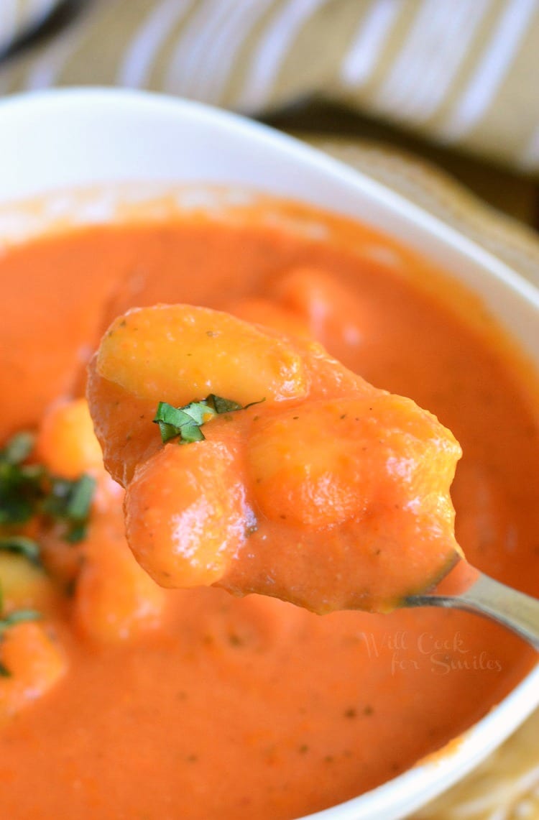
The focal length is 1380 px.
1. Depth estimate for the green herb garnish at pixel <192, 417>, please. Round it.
19 centimetres
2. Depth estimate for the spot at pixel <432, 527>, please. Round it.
19 centimetres
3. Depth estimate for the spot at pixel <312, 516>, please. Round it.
19 centimetres
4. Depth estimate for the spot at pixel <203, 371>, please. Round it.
20 centimetres
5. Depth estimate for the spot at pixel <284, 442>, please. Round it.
19 centimetres
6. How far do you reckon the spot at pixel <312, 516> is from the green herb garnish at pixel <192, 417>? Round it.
2 centimetres
